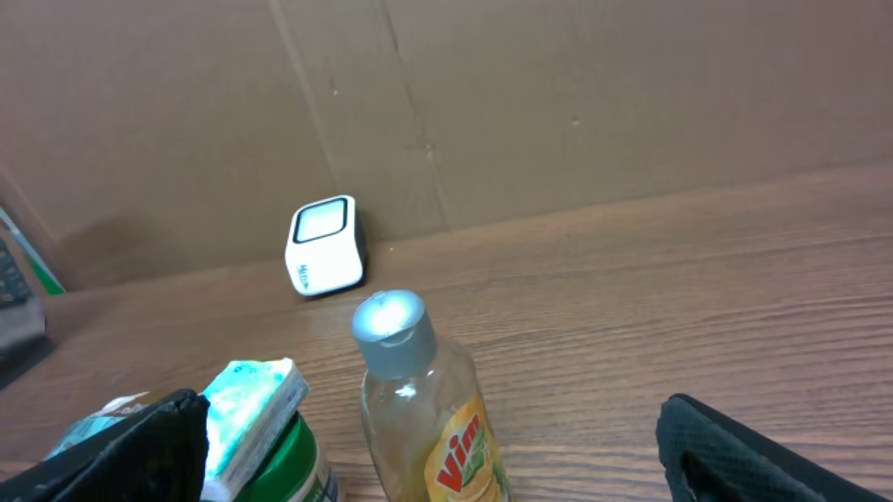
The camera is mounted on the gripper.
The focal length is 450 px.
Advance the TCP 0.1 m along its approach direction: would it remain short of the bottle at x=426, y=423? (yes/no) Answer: No.
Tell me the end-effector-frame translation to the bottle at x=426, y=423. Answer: 0.007 m left / 0.071 m down / 0.067 m forward.
